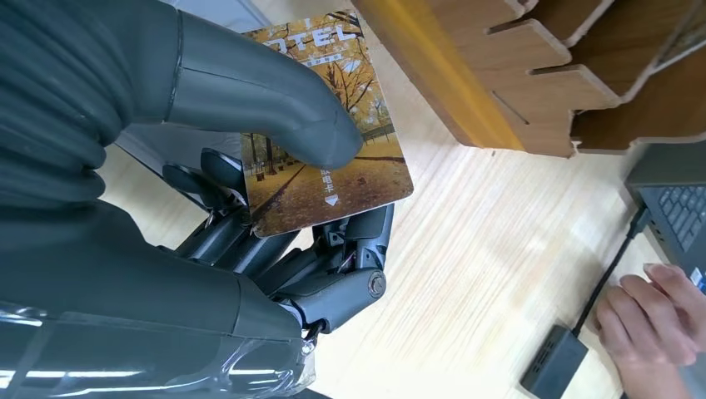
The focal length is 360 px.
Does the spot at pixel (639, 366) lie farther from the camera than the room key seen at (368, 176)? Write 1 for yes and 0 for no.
1

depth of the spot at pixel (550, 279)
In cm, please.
35

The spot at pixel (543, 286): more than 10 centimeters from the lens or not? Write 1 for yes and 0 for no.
1

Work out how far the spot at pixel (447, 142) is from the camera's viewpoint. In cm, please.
27

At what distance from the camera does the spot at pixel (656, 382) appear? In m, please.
0.35

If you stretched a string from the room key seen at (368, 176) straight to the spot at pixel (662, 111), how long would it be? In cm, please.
14

